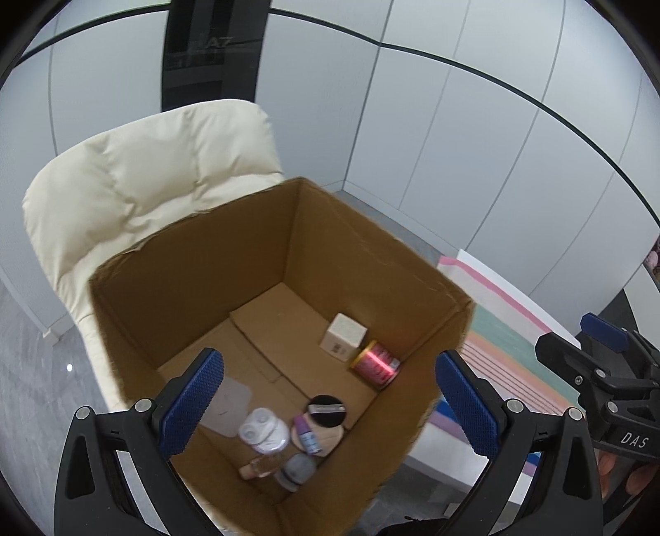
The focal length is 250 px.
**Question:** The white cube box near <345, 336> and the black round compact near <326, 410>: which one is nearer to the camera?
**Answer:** The black round compact

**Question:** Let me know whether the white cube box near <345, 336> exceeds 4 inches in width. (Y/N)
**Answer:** N

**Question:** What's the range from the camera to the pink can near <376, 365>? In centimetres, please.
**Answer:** Approximately 34.9 centimetres

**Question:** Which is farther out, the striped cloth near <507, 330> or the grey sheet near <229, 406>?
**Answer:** The striped cloth

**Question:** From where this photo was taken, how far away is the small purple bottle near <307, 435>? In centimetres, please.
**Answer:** Approximately 27.9 centimetres

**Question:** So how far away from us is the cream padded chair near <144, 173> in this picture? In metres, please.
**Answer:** Approximately 0.313 metres

